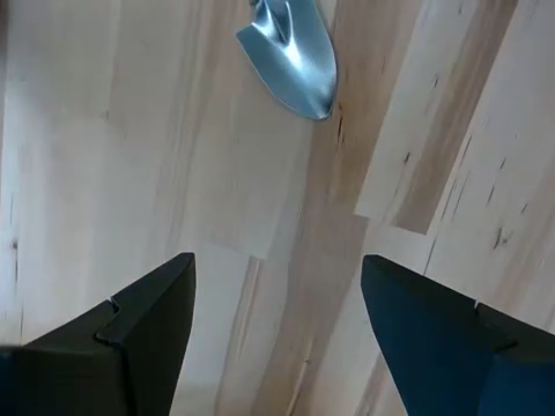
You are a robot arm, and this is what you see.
Aiming the tool tip at the trowel @ (283, 39) without moving forward requires 1 cm to the right and 8 cm up.
Ignoring sideways offset, the trowel @ (283, 39) is ahead of the fingertips along the gripper's axis by 14 cm.
